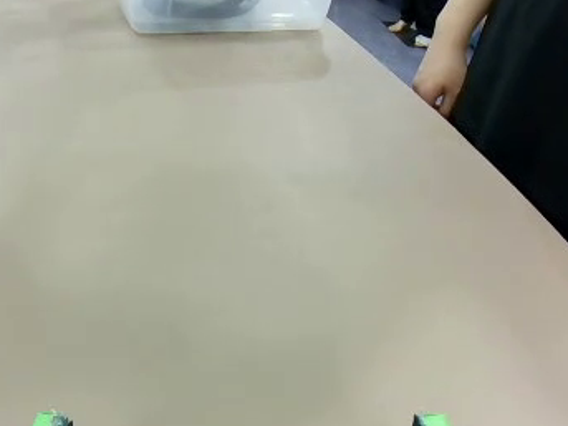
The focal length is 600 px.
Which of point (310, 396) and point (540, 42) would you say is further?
point (540, 42)

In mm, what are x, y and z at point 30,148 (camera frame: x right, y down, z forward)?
(-253, -70, 566)

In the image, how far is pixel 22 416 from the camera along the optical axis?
339 mm

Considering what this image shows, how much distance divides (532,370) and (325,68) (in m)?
0.495

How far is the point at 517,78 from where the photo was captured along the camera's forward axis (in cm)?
71.2

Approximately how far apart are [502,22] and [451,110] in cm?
17.5

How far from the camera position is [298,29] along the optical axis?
0.878 m

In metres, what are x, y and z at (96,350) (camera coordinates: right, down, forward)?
(-0.128, 0.094, 0.391)

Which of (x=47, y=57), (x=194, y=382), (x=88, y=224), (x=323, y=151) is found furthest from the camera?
(x=47, y=57)

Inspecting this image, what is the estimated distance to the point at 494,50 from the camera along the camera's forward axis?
0.765 m

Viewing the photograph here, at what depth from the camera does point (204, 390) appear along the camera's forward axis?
1.245ft

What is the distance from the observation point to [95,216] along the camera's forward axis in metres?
0.498

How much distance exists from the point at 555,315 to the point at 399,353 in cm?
16.4

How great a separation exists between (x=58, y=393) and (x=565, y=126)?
618mm

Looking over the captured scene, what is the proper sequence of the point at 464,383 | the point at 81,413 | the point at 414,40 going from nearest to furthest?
the point at 81,413 < the point at 464,383 < the point at 414,40

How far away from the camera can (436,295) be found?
1.580 feet

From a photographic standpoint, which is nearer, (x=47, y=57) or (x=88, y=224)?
(x=88, y=224)

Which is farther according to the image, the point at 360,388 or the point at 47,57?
the point at 47,57

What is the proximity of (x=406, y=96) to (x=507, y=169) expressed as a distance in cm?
16.2

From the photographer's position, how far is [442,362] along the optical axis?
42.8cm

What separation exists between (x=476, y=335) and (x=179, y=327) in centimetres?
23.2

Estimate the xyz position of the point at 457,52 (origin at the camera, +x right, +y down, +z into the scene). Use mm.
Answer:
(262, -243, 857)

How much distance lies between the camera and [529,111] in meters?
0.704
